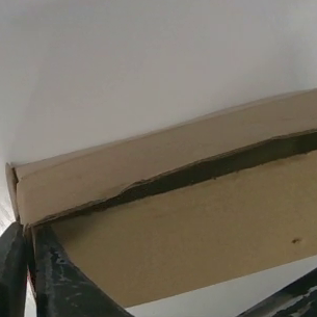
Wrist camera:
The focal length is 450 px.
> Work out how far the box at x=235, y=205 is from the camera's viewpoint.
The range from the camera to the box at x=235, y=205 is 7.3 inches.
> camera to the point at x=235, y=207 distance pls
From where the picture was taken, the point at x=235, y=207 is about 7.3 inches away.
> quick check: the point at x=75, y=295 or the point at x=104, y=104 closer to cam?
Comparing how far the point at x=75, y=295 and the point at x=104, y=104 are from the camera, the nearer is the point at x=75, y=295.
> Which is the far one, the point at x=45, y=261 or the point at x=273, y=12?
Measured from the camera, the farther of the point at x=45, y=261 and the point at x=273, y=12 is the point at x=273, y=12.
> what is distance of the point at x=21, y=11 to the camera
The point at x=21, y=11 appears at a camera distance of 9.1 inches.
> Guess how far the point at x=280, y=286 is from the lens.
Looking through the camera, the point at x=280, y=286 is about 13.0 inches away.
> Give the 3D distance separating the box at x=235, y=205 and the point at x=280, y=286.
The estimated distance from the point at x=280, y=286 to the box at x=235, y=205 is 6.6 inches.
